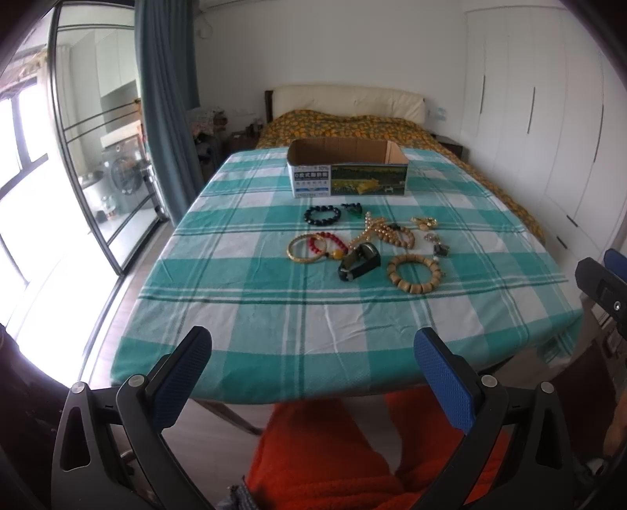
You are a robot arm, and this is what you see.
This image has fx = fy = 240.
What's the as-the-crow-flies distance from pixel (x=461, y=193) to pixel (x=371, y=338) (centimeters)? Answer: About 53.9 centimeters.
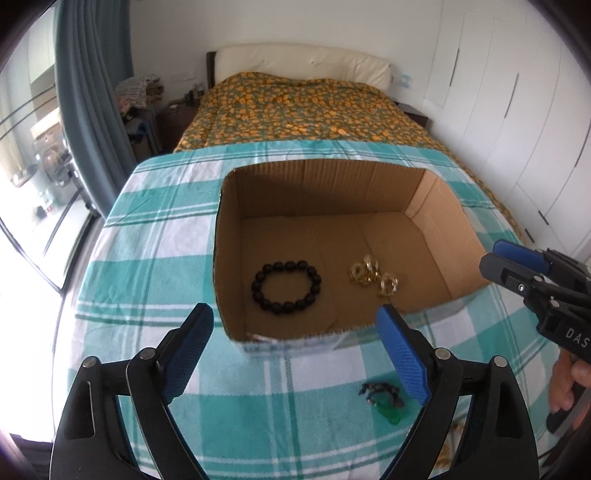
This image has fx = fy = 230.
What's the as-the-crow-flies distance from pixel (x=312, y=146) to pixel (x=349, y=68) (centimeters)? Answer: About 180.9 centimeters.
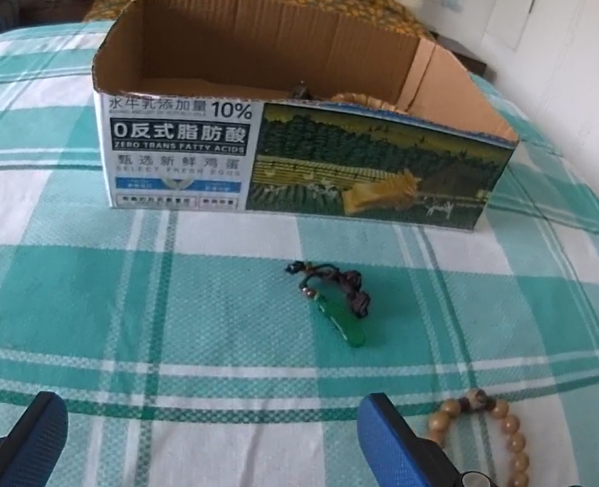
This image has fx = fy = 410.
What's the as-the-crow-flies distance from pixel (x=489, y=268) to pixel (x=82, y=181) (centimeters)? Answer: About 29.9 centimeters.
